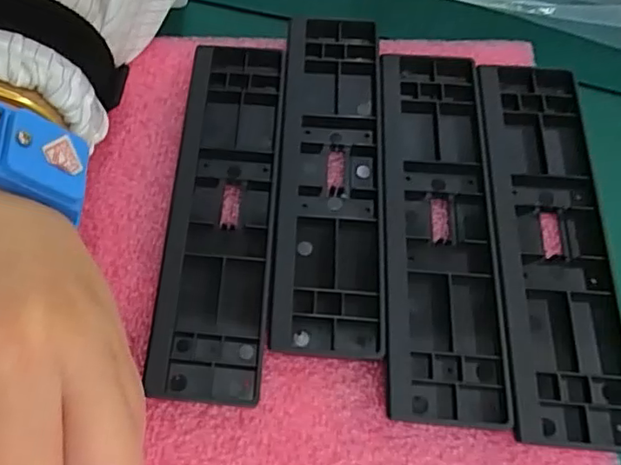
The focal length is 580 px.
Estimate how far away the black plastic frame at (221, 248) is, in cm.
24.3
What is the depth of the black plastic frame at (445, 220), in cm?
23.6
